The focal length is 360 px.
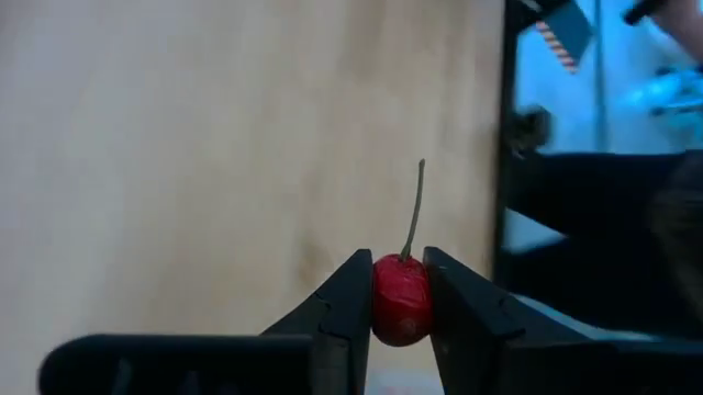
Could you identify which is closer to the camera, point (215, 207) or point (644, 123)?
point (215, 207)

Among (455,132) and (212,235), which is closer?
(212,235)

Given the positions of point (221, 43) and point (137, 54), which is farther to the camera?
point (221, 43)

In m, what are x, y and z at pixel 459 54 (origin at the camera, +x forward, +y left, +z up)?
(0.476, -0.141, 0.198)

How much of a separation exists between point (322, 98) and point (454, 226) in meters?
0.211

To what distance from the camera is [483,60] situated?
499 millimetres

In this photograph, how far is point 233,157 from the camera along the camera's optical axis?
31.0cm

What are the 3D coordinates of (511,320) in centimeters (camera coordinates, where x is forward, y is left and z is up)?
(6.1, -2.7, -2.1)

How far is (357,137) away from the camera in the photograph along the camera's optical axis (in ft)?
1.235

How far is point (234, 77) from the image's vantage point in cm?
32.1

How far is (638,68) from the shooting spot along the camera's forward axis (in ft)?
8.128

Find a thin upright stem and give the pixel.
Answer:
(416, 211)

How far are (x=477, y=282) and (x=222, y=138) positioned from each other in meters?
0.280

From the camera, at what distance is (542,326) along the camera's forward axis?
0.058 meters

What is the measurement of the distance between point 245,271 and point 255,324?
0.146ft

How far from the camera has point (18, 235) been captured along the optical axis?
233mm

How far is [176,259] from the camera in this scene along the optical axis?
0.905 feet

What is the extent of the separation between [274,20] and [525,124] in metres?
0.353
